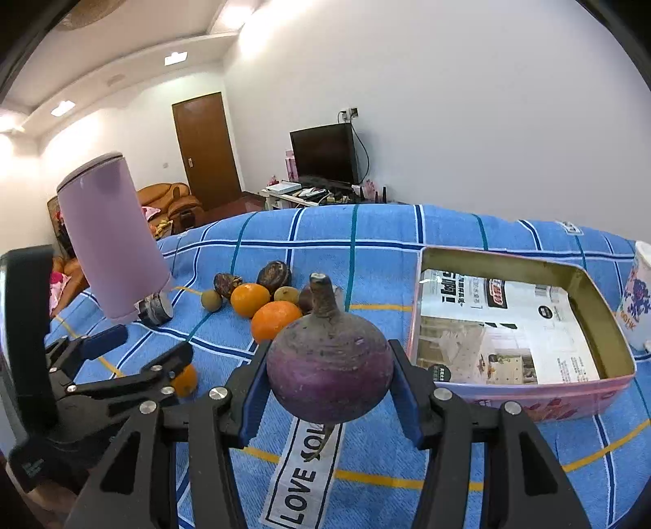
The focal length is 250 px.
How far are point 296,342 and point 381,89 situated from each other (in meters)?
1.682

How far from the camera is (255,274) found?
0.304 metres

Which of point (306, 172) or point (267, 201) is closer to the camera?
point (306, 172)

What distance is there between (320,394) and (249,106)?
12.133ft

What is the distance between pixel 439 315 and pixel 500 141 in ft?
3.780

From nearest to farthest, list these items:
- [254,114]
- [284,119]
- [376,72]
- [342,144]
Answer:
[376,72] → [342,144] → [284,119] → [254,114]

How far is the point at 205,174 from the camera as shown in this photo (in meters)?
3.661

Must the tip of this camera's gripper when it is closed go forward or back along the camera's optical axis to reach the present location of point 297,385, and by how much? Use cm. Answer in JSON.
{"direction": "back", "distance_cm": 4.7}

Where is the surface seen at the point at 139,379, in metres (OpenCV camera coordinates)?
(-0.106, 0.056, 0.104)

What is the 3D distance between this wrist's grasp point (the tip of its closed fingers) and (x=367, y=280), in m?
0.152

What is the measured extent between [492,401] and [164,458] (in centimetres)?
15.6

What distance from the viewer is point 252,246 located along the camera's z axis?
1.050 ft

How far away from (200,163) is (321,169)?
2915mm

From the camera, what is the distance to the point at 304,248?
30.2cm

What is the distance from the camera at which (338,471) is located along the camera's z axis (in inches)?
4.63

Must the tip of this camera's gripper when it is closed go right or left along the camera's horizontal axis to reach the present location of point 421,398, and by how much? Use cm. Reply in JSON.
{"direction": "right", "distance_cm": 3.0}

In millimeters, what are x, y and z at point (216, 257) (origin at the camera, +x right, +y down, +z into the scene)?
(-157, -32, 328)

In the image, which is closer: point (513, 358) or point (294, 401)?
point (294, 401)

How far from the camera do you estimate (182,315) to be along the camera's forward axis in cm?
26.9

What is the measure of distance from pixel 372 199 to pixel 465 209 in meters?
0.563

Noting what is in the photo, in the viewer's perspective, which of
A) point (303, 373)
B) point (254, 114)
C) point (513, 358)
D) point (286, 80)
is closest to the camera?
point (303, 373)

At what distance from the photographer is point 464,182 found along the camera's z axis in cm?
110.3

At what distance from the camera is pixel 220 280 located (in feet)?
0.882

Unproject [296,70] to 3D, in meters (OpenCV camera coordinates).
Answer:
(-0.287, -1.927, 1.679)

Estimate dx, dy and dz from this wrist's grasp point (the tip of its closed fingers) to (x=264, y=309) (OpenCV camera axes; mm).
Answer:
(-56, -12, 82)

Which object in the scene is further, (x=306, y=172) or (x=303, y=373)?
(x=306, y=172)

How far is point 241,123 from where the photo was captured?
10.228 feet
